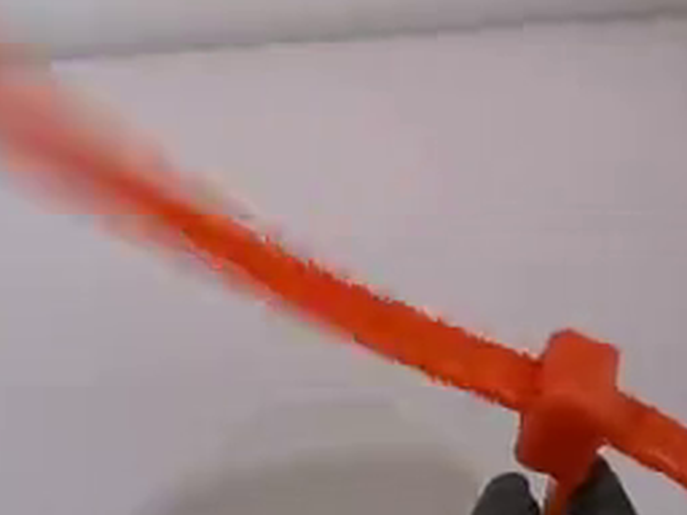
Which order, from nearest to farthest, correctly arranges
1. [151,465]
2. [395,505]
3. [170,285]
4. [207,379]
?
1. [395,505]
2. [151,465]
3. [207,379]
4. [170,285]

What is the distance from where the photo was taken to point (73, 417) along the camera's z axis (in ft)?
1.672

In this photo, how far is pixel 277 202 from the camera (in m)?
0.659

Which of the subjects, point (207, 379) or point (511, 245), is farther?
point (511, 245)

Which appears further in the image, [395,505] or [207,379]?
[207,379]

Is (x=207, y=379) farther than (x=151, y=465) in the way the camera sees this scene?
Yes

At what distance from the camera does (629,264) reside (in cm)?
56.7

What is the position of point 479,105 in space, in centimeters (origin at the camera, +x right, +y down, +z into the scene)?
(9.7, -10.9, 75.1)

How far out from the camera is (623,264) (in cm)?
56.7

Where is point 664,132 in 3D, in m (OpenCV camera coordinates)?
(0.218, -0.084, 0.692)

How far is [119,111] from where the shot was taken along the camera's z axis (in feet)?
2.575

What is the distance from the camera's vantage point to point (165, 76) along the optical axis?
0.833 m

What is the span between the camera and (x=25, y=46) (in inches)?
34.54

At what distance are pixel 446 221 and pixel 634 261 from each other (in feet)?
0.380

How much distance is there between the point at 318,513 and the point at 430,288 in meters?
0.163

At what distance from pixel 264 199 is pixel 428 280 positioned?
136 millimetres

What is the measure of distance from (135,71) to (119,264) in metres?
0.279

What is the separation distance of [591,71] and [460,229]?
0.251 meters

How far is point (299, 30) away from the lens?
87.3 centimetres

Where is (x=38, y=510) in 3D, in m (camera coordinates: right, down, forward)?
(-0.119, 0.100, 0.464)

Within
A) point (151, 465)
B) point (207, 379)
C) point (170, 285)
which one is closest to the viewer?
point (151, 465)

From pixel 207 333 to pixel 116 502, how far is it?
0.366ft

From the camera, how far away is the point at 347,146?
71.2 centimetres
